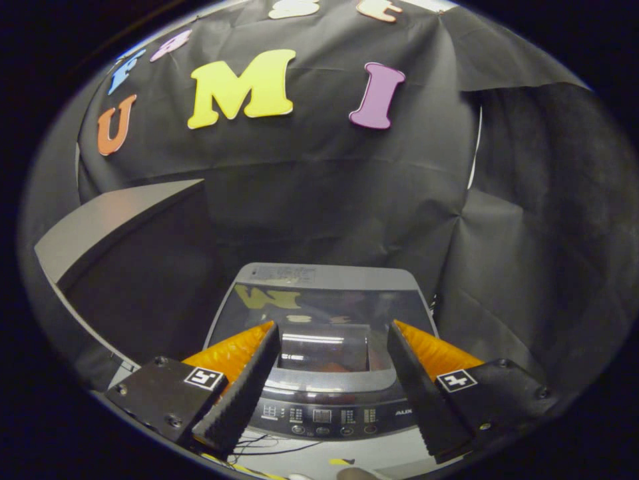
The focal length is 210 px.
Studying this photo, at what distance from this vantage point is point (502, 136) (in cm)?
37.2

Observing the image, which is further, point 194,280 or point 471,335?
point 471,335

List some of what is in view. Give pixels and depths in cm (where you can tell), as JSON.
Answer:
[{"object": "control panel", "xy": [323, 417]}, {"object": "washing machine lid", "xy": [320, 313], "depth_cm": 35.4}]

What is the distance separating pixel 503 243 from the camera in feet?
1.472

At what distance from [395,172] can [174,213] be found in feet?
2.181

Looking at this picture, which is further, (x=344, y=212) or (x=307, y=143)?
(x=344, y=212)

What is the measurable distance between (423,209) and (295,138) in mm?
506

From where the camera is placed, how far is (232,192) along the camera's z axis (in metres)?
0.687

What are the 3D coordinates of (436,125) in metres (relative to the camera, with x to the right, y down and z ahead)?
(0.370, -0.437, 0.526)

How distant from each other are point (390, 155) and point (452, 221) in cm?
33.5

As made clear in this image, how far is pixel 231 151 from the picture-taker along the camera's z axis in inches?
23.37

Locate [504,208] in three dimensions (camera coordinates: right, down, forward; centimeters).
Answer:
(53.5, -11.2, 44.4)

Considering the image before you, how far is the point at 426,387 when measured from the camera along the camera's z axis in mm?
60

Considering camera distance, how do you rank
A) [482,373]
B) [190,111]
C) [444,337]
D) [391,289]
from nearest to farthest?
[482,373]
[391,289]
[190,111]
[444,337]

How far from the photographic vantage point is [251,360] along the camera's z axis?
0.091 metres

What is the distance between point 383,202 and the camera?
0.738 meters

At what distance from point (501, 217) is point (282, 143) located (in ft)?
2.357

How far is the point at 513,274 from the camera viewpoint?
40.8 cm
